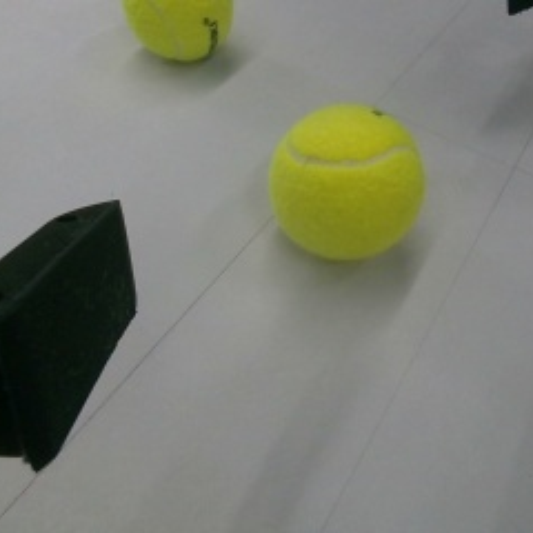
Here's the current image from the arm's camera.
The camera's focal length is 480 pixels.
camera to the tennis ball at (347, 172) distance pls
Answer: It's about 0.181 m away.
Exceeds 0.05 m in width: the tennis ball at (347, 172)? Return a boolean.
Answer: true
